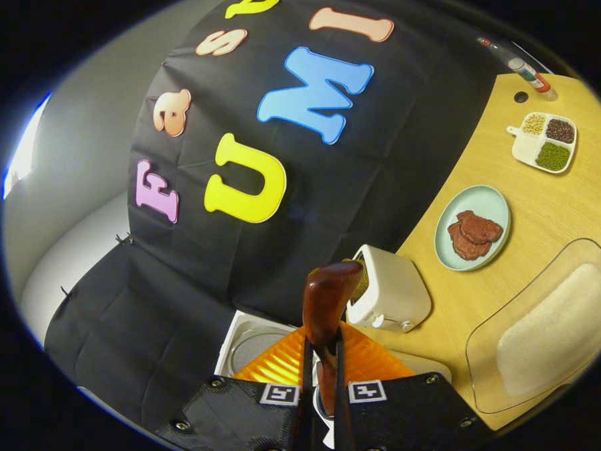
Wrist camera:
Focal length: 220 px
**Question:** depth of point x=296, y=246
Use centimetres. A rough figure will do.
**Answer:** 85 centimetres

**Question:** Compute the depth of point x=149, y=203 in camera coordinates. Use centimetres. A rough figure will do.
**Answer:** 90 centimetres

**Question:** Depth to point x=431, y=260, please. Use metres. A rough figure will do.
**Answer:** 0.48 metres

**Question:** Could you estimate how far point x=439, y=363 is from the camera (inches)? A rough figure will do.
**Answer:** 10 inches

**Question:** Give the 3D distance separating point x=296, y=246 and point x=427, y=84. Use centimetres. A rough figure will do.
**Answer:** 83 centimetres

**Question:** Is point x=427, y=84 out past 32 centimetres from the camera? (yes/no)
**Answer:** yes

